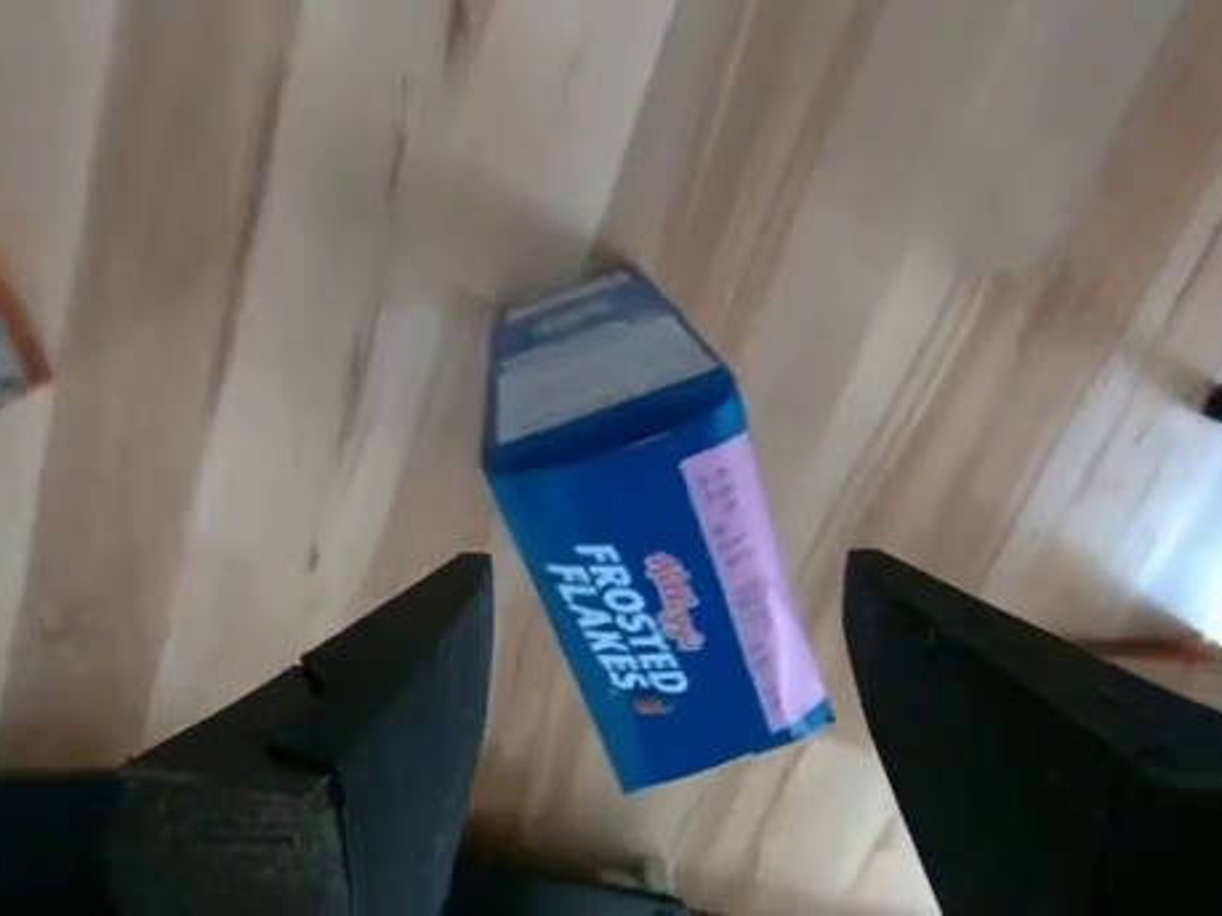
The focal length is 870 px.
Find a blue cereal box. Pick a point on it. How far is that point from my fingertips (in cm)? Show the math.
Where the fingertips would meet: pixel (681, 584), depth ~ 10.9 cm
Blue cereal box: pixel (618, 446), depth ~ 13.1 cm
Forward = object depth - fingertip depth = 13.1 - 10.9 = 2.2 cm
Right of the fingertips ~ -0.7 cm
Down from the fingertips ~ -1.7 cm
Straight-line distance = sqrt(forward**2 + right**2 + down**2) = sqrt(2.2**2 + (-0.7)**2 + (-1.7)**2) = 2.9 cm
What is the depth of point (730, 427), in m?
0.132
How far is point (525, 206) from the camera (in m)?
0.239
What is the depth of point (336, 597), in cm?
27.5
